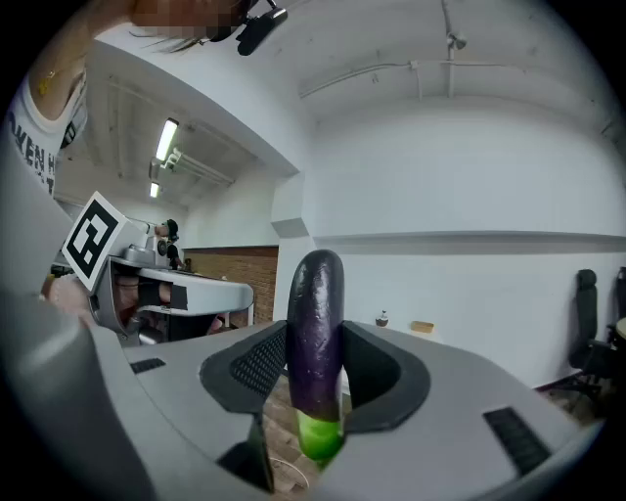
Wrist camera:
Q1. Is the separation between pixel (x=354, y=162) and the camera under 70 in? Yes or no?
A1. Yes

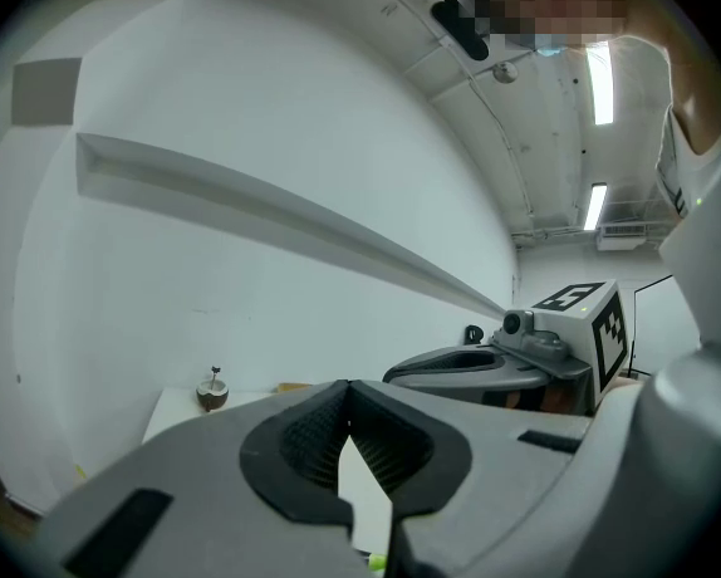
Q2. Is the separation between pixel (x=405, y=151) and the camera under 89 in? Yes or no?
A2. Yes

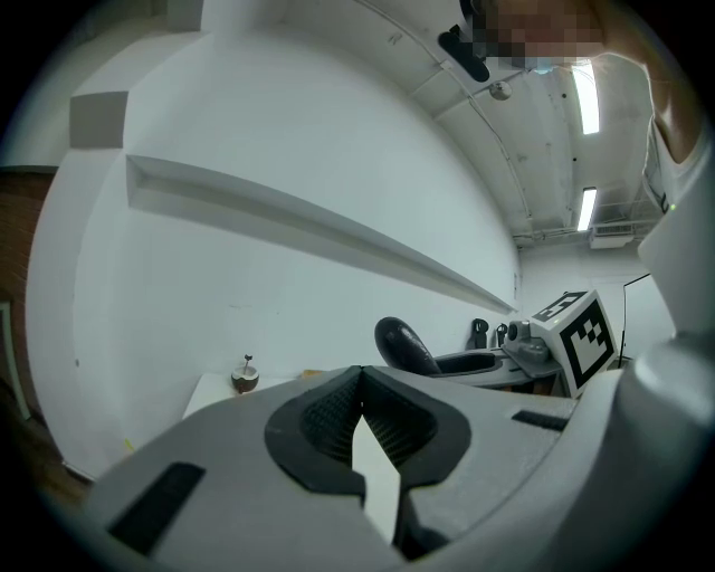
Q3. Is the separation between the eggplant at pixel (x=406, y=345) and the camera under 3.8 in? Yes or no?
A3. No

